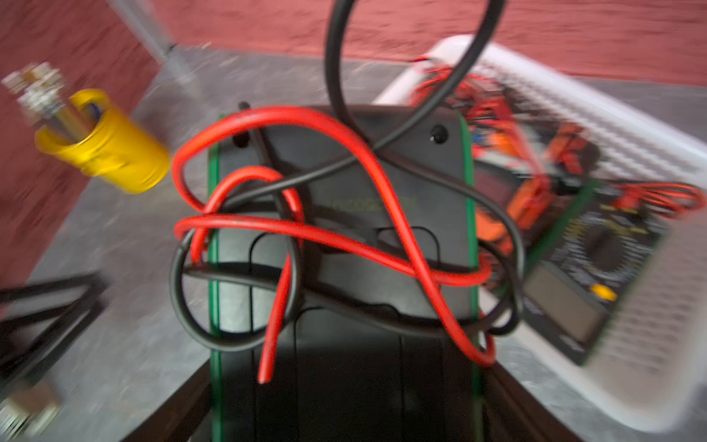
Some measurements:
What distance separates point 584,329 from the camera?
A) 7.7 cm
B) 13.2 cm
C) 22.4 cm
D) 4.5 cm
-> C
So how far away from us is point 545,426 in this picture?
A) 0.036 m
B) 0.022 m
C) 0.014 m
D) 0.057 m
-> D
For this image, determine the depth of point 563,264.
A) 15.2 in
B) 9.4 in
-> B
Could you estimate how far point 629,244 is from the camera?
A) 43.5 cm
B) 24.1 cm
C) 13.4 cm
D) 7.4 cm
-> B
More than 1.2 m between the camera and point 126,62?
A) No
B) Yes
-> A
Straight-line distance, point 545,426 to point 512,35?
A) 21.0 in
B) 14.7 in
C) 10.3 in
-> A
